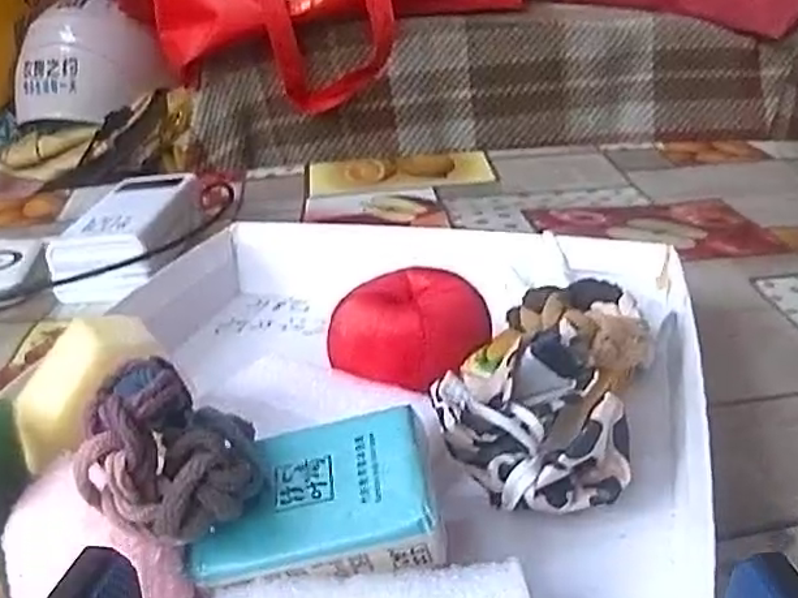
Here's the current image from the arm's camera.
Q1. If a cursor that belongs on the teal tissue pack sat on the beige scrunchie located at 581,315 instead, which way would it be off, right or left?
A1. right

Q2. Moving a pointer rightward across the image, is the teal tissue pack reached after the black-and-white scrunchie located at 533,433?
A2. no

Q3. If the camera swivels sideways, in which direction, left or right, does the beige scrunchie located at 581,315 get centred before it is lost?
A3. right

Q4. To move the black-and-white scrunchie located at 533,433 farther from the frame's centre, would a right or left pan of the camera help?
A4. left

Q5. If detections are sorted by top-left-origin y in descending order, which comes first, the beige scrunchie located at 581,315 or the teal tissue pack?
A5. the teal tissue pack

